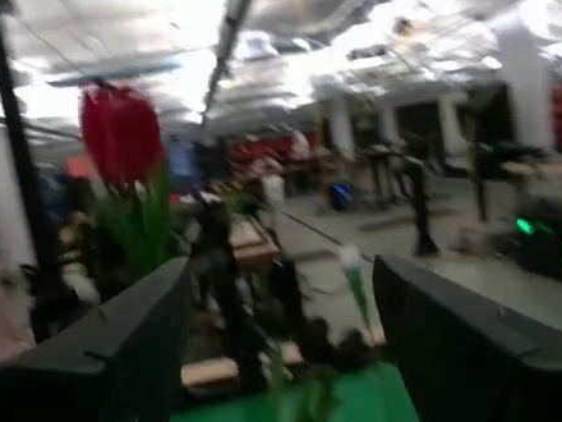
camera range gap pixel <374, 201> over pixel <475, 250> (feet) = 6.5
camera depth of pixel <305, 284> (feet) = 13.7
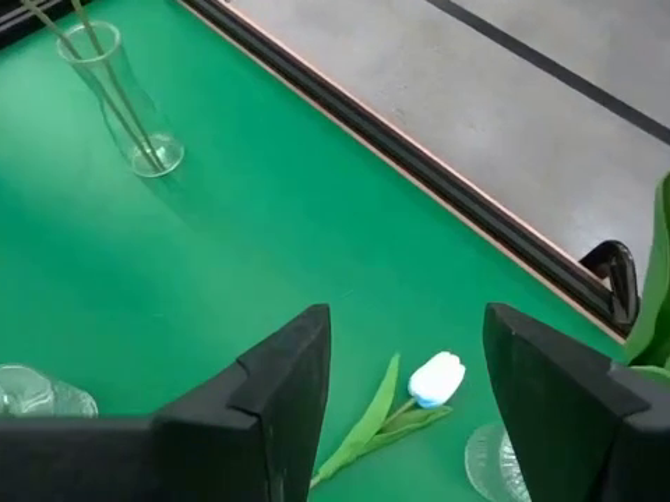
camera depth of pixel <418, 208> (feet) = 1.5
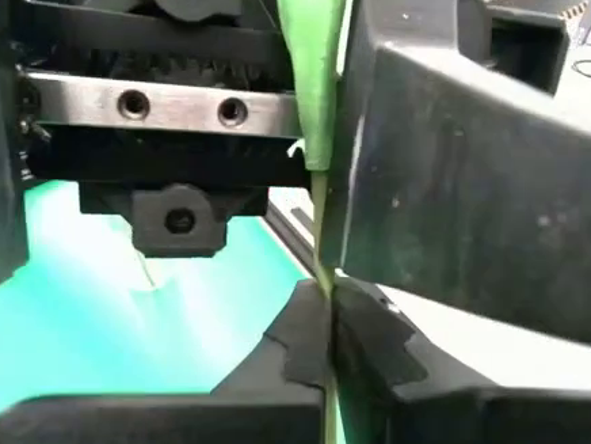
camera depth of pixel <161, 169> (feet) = 0.4
